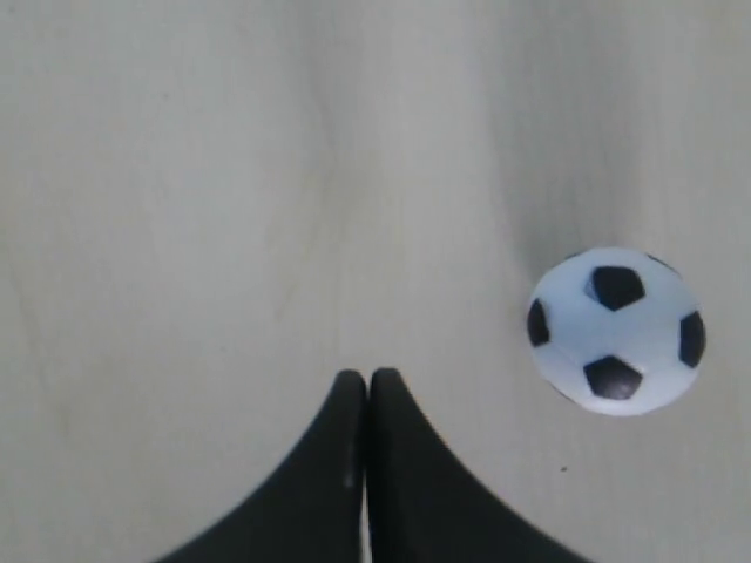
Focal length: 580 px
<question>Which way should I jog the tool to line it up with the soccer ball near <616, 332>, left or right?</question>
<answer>right</answer>
